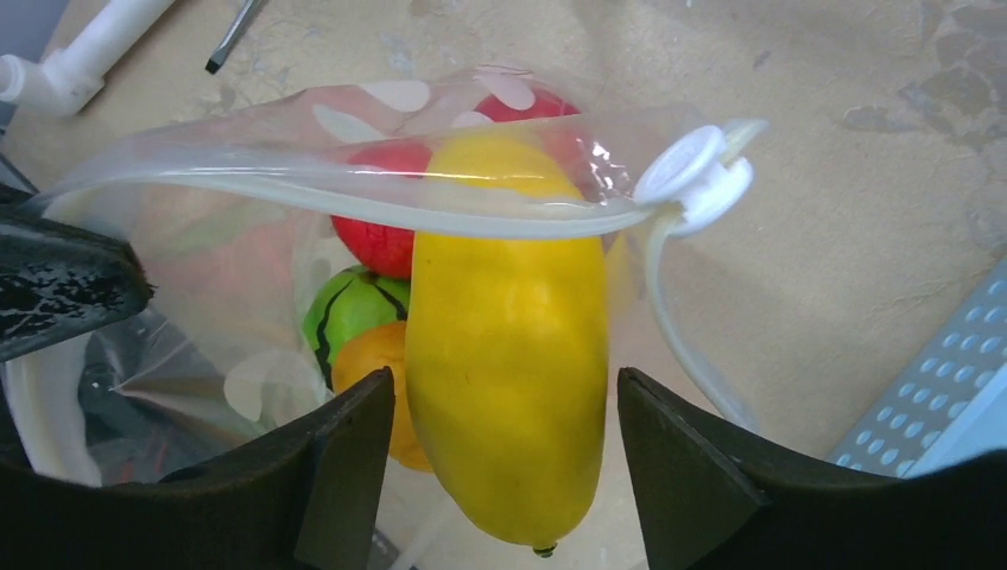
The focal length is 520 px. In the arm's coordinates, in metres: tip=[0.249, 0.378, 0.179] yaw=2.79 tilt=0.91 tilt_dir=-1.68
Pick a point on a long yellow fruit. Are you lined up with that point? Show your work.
Long yellow fruit: pixel (511, 358)
Going straight down, the gripper lands at: (506, 383)
Gap right in the picture ≈ 0.007 m
Gap up in the picture ≈ 0.009 m
Picture right, in the arm's axes = (cos(yaw), sin(yaw)) = (cos(2.79), sin(2.79)) = (-0.939, 0.344)
Picture up, in the arm's axes = (-sin(yaw), cos(yaw)) = (-0.344, -0.939)
Move = gap right · picture right + gap up · picture up = 0.007 · (-0.939, 0.344) + 0.009 · (-0.344, -0.939) = (-0.010, -0.006) m
Target = tip + move = (0.249, 0.378) + (-0.010, -0.006) = (0.239, 0.372) m
Length of the move = √((-0.010)² + (-0.006)²) = 0.012 m
Lined up (within 0.02 m)? 0.012 < 0.02, so yes
